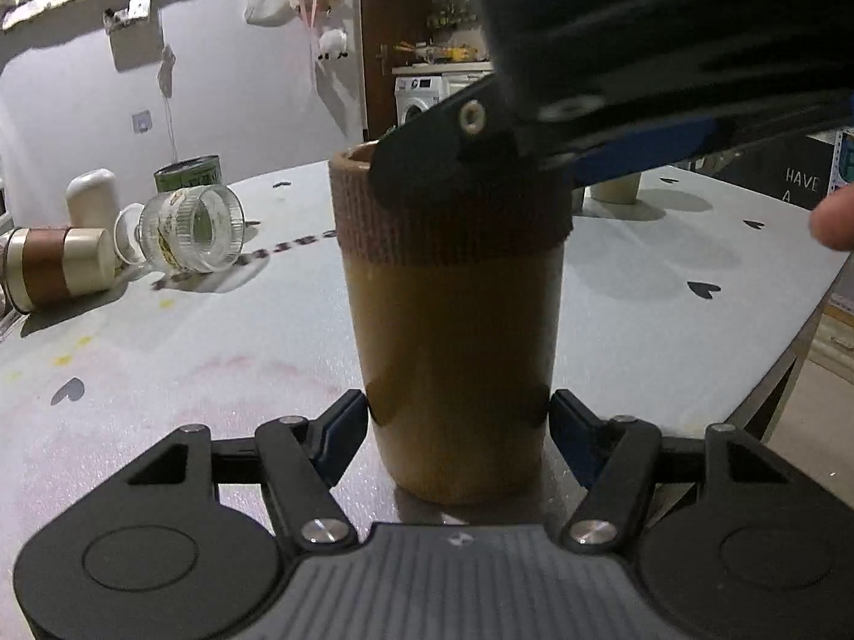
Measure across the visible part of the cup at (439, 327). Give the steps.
Physical span ≈ 5.8 cm
Edge pixels: (352, 316), (555, 343)
Span in the image = √((555 − 352)² + (343 − 316)²) = 205 px
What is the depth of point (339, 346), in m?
0.253
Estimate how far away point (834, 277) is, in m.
0.305
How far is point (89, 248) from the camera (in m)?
0.293
